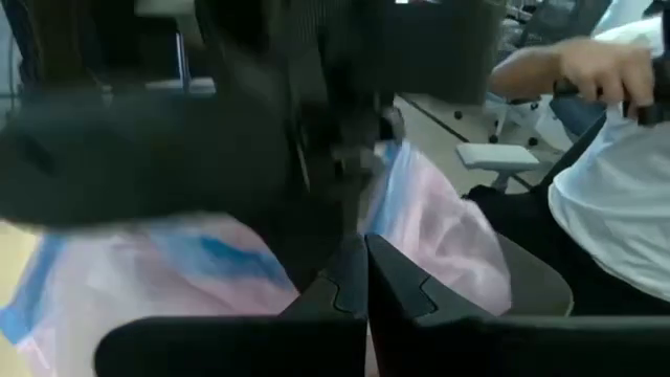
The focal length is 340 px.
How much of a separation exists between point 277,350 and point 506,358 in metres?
0.02

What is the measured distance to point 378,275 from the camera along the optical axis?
0.08 metres

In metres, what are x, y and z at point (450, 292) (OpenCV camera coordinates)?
(0.023, 0.020, 0.068)

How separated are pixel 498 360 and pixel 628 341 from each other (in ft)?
0.04

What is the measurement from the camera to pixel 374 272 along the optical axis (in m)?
0.08

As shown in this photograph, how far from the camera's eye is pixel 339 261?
83 millimetres

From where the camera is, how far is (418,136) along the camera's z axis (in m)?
2.50

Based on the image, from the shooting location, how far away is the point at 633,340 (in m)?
0.04

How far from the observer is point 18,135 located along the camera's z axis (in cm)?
8.1

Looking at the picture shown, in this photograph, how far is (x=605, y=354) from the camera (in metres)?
0.04

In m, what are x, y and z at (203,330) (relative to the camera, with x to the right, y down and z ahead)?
(-0.014, 0.014, 0.034)

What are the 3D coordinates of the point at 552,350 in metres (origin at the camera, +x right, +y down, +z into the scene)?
(0.023, 0.017, 0.036)

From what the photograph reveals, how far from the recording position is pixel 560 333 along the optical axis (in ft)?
0.12

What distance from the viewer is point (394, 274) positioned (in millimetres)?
75
